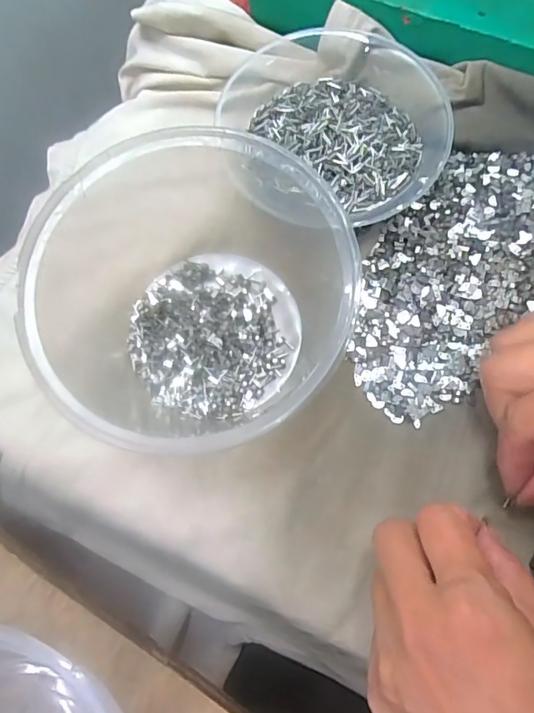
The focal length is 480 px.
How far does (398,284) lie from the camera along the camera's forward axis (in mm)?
264

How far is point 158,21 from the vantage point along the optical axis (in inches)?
12.40

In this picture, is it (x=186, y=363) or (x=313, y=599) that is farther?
(x=186, y=363)

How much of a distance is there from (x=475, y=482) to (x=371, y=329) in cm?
9.3

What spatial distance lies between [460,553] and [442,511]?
0.066ft

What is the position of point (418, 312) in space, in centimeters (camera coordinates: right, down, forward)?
(8.1, -2.4, 25.7)

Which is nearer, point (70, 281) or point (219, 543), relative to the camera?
point (219, 543)

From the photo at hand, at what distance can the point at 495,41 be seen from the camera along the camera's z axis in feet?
0.88

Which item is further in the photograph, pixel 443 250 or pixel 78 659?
pixel 443 250

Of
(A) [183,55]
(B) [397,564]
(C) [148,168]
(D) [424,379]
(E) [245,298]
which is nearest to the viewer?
(B) [397,564]

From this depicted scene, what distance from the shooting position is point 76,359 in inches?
10.35

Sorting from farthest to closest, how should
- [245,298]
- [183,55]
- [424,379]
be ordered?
[183,55]
[245,298]
[424,379]

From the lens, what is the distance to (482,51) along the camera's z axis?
0.900 ft

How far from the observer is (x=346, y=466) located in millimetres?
245

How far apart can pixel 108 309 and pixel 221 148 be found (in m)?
0.11

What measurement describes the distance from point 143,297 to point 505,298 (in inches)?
7.88

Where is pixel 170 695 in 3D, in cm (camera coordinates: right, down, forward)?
(-3.9, 13.6, 19.3)

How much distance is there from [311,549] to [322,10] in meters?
0.32

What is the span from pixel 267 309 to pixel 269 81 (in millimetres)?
152

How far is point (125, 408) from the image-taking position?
0.851ft

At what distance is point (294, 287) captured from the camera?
28.3cm

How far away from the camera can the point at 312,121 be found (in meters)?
0.28

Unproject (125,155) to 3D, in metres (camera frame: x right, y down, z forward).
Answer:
(-0.064, -0.091, 0.217)
